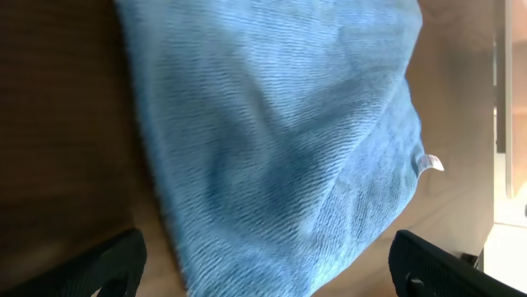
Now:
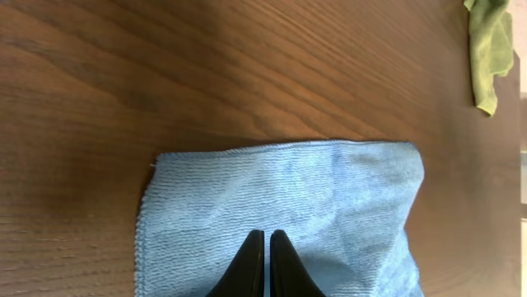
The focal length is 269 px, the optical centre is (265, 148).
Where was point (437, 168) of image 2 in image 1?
[429, 22]
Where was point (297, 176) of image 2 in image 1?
out of view
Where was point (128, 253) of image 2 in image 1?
[112, 42]
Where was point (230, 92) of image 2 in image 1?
out of view
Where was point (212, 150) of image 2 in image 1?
out of view
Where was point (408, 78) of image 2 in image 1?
out of view
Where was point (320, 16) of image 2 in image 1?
out of view
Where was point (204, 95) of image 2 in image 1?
out of view
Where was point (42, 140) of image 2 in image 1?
out of view
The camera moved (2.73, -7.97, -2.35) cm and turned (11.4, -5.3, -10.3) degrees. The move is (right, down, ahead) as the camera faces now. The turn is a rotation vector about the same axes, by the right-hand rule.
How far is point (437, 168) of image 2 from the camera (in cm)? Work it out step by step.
Match in image 1: (429, 22)
Lens distortion: small
Corrected for the turn = (429, 22) rotated by (-11.4, 5.3, 10.3) degrees = (469, 109)
Parallax in y = 109 - 168 = -59 px
Pixels from centre = 109 - 148 = -39 px
Depth = (focal length · move down - pixels from centre · move ahead) / parallax = (269 · (-7.97) - (-39) · (-2.35)) / (-59) = (-2143.93 - 91.65) / (-59) = -2235.58 / (-59) = 37.9 cm
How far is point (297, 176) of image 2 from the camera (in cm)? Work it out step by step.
Match in image 1: out of view, so can't triangulate
Depth by eye ≈ 20.2 cm
